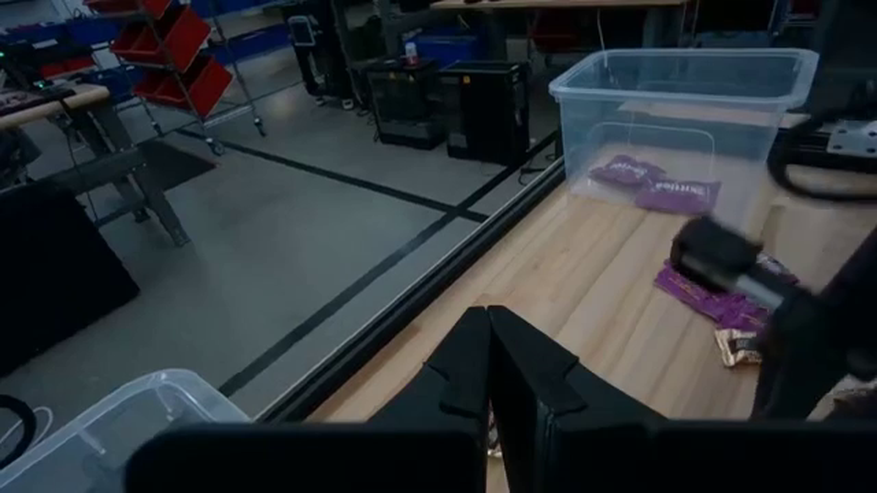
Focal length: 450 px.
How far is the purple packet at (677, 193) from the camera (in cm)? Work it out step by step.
Physical size ≈ 4.0 cm
Edge pixels: (676, 213), (678, 180)
Size in the image = √((678 − 676)² + (213 − 180)²) = 33 px
Depth = focal length × physical size / size in the image = 450 × 4.0 / 33 = 54.5 cm
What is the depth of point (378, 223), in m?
2.283
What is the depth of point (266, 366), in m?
1.591
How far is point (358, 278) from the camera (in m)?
1.935
